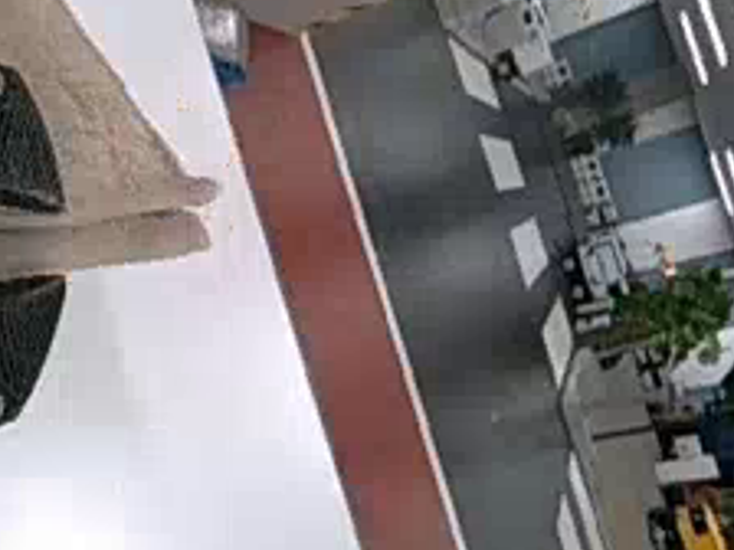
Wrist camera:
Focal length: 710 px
the spot at x=525, y=217 behind the spot at x=345, y=437 (depth) (meters) = 5.25
farther target (the spot at x=650, y=14, the spot at x=326, y=499) = spot at x=650, y=14
the spot at x=93, y=371 depth value (meters) = 0.34
deeper object, the spot at x=604, y=184 vs the spot at x=607, y=365 = spot at x=604, y=184
3D dist the spot at x=607, y=365 to the spot at x=326, y=499 (meters) = 9.17
Euclidean the spot at x=345, y=437–the spot at x=93, y=371 (meters) = 2.25
